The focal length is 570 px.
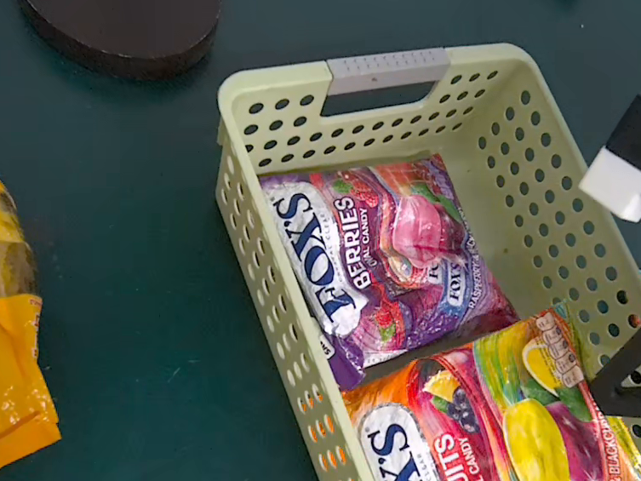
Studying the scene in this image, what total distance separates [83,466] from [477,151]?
0.298m

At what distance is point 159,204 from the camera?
0.338 m

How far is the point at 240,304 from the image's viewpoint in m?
0.326

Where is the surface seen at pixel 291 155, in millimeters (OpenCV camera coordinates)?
(-15, -42, 331)

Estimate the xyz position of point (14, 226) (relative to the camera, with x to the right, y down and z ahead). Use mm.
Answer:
(-131, -4, 258)

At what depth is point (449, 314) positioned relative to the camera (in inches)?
12.92

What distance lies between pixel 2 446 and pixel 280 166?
0.629 feet

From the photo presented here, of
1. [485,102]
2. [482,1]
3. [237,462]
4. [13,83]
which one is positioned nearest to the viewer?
[237,462]

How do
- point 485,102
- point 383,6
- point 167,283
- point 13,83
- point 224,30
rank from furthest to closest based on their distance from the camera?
point 383,6 > point 224,30 > point 485,102 > point 13,83 > point 167,283

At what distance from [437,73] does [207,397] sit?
0.208 meters

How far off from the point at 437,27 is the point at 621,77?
0.628ft

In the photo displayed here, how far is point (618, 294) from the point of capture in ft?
1.084

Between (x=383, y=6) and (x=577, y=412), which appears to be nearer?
(x=577, y=412)

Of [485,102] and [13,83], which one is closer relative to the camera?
[13,83]

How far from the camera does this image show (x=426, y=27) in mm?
470

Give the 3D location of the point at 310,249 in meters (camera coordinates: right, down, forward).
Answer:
(-0.005, 0.006, 0.308)

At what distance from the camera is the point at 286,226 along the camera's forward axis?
31.0 cm

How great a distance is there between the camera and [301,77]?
29.3 centimetres

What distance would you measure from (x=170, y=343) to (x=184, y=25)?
183 millimetres

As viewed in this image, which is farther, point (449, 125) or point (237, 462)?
point (449, 125)

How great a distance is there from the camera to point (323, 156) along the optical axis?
1.133 ft

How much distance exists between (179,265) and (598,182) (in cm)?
21.7

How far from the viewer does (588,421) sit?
306mm
